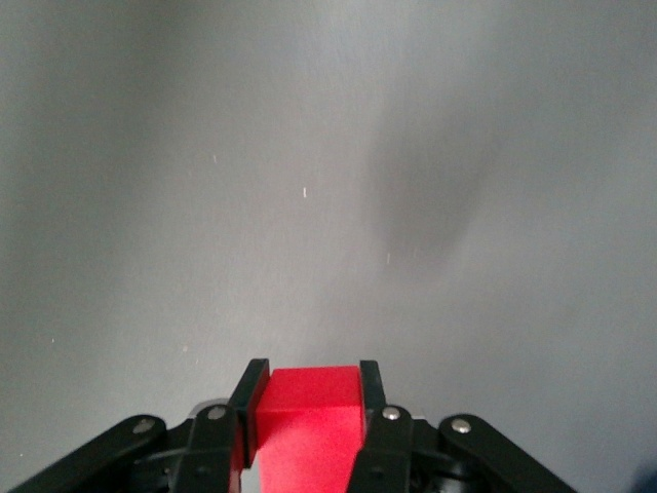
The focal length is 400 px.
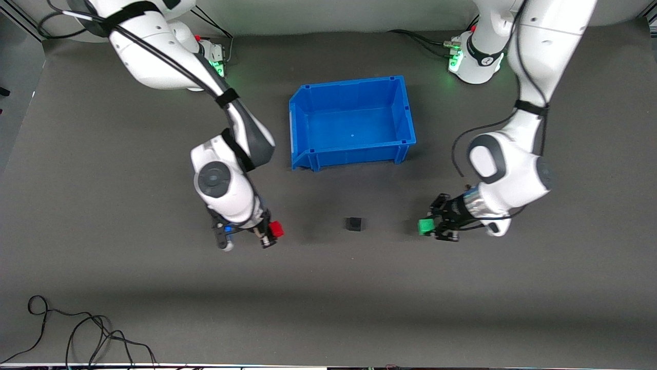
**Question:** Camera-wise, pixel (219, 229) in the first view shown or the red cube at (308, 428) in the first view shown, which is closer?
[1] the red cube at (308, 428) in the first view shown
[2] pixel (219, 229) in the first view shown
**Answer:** [1]

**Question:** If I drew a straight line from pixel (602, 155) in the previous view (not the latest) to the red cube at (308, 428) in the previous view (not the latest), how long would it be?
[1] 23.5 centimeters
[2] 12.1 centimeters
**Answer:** [1]

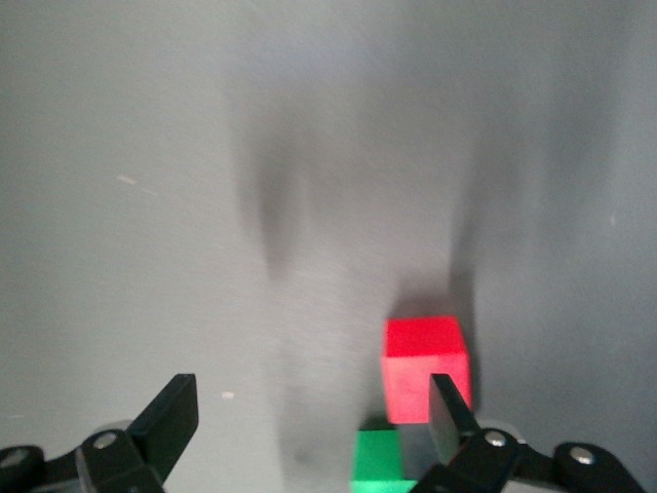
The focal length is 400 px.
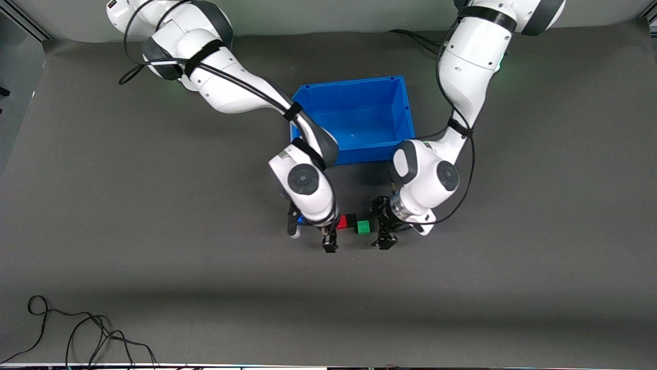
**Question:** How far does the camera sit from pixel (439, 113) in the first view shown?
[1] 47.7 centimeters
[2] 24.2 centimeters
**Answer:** [2]

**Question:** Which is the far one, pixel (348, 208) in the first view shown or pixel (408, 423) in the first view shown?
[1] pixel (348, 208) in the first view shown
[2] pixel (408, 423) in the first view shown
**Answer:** [1]

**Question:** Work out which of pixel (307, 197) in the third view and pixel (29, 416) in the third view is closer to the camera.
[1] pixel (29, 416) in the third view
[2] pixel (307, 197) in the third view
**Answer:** [2]

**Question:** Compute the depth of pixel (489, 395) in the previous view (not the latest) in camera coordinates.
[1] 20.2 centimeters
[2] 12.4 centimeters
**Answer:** [1]

